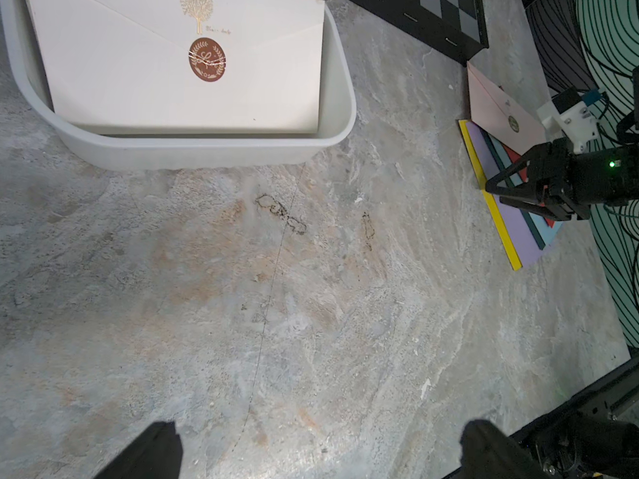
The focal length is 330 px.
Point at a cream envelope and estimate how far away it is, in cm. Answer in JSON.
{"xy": [175, 48], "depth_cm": 25.1}
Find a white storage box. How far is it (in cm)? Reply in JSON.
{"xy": [168, 152], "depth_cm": 24.0}
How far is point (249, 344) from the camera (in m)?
0.280
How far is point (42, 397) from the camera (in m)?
0.211
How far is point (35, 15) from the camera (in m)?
0.208
